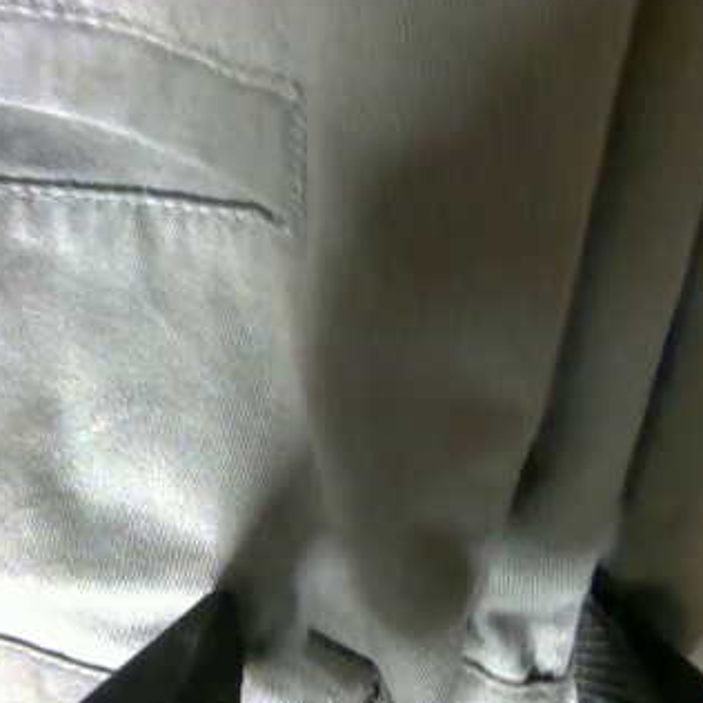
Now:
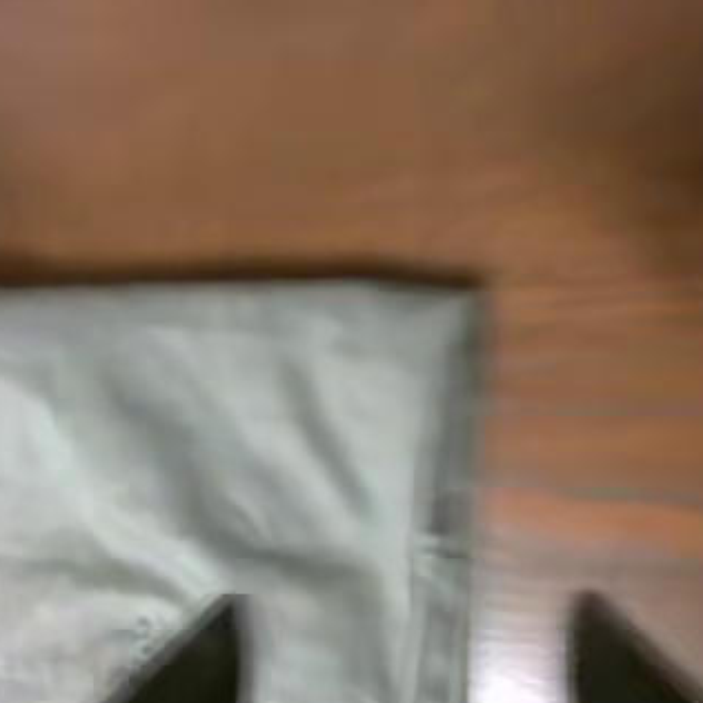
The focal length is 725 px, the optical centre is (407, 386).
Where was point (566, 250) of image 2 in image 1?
out of view
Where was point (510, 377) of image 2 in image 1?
out of view
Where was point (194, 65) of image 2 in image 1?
out of view
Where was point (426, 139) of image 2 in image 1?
out of view
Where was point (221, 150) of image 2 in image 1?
out of view
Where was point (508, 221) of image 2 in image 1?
out of view
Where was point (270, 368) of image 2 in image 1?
out of view
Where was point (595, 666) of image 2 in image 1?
on the gripper
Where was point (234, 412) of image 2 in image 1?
out of view
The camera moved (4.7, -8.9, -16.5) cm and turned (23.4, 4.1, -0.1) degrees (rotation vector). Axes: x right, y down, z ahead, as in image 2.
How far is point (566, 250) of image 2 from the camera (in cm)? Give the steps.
Same point in image 1: out of view, so can't triangulate
Depth ≈ 23.0 cm
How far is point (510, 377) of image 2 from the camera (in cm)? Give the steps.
Same point in image 1: out of view, so can't triangulate
Depth ≈ 23.4 cm
